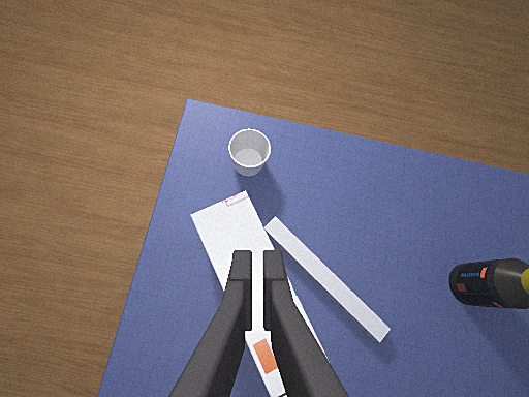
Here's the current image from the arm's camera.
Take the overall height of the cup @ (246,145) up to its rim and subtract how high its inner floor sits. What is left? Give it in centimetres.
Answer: Around 4 cm.
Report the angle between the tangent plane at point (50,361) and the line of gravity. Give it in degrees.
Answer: Around 90 deg.
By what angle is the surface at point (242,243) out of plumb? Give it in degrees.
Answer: Around 90 deg.
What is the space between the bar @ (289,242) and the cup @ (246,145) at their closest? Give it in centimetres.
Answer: Around 6 cm.
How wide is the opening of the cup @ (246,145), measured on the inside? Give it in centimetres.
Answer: Around 5 cm.
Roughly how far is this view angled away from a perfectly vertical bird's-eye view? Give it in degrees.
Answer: Around 17 deg.
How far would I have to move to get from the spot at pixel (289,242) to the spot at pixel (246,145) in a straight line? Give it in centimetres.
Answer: Around 15 cm.
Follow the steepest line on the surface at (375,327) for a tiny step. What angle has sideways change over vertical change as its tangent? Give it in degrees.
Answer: Around 89 deg.
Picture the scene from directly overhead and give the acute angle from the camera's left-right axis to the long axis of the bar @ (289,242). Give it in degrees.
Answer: Around 44 deg.
